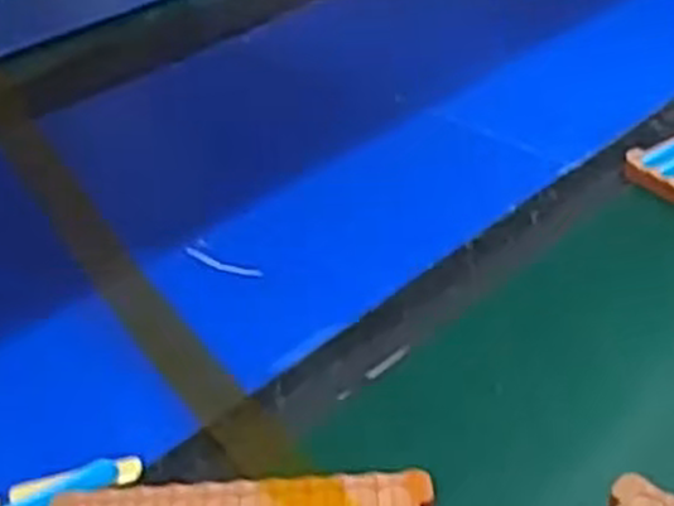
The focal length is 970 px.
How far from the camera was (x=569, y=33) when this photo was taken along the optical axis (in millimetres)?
935

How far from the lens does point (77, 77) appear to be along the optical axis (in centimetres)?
91.7

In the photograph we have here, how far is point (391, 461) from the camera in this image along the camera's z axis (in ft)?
1.61

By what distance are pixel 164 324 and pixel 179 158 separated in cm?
32.3

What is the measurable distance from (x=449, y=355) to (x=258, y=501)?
154 mm

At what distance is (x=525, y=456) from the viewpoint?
51.5 cm

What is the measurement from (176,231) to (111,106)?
4.81 inches

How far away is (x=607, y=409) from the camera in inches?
21.25

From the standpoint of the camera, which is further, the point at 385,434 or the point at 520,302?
the point at 520,302

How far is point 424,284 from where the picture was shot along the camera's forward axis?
0.60 metres

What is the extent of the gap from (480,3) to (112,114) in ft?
1.34

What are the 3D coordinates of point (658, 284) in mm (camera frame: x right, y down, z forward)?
(199, 19, 597)

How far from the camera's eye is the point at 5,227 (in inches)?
27.48

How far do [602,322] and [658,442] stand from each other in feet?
0.28

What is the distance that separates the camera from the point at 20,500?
0.48 metres

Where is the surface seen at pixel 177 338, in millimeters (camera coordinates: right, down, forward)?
(-90, 48, 551)

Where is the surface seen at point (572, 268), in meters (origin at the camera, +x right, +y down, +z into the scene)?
(0.149, 0.009, 0.609)

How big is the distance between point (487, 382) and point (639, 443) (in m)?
0.09

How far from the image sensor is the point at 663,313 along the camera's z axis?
0.58 metres
